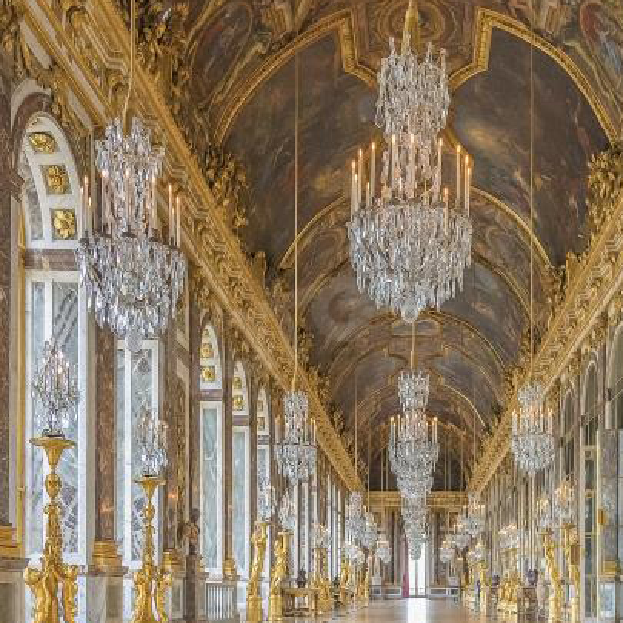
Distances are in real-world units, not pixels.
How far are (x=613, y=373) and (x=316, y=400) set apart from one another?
18.7 metres

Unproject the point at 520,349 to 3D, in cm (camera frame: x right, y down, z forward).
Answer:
(664, 122, 4045)

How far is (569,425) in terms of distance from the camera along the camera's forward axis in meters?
30.7

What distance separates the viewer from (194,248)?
2157 centimetres

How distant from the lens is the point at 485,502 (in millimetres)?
57497

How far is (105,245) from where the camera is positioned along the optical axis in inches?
389

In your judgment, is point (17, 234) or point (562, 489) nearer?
point (17, 234)

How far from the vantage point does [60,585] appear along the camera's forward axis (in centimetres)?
1205

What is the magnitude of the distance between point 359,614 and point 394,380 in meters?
23.7

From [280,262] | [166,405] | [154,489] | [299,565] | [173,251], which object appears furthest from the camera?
[299,565]

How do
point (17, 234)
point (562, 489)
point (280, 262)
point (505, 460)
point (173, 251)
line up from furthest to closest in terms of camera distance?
point (505, 460) → point (280, 262) → point (562, 489) → point (17, 234) → point (173, 251)

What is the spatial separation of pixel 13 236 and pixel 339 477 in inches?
1622

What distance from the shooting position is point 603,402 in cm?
2540

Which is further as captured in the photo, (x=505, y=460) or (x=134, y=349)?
(x=505, y=460)

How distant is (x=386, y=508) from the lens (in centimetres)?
7216

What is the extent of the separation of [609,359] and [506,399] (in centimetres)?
2056

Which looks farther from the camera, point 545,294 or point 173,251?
point 545,294

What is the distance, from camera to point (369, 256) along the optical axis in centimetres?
935

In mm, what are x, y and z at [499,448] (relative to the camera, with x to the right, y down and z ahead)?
(7146, 5203, 48544)

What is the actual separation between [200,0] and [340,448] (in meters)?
33.7

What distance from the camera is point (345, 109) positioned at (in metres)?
26.4

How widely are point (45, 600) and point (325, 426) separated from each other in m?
32.4

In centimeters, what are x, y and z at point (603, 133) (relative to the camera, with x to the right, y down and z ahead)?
(515, -314, 2236)
